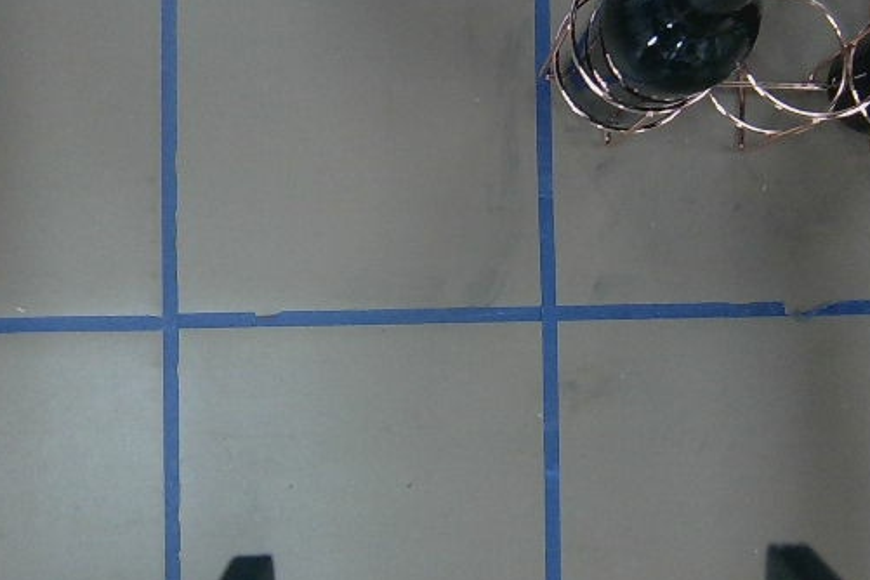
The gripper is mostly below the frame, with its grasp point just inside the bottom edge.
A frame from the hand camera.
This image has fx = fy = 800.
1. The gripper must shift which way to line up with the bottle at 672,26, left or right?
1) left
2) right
2) right
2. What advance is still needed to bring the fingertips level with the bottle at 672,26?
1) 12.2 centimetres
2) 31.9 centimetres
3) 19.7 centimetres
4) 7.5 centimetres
3) 19.7 centimetres
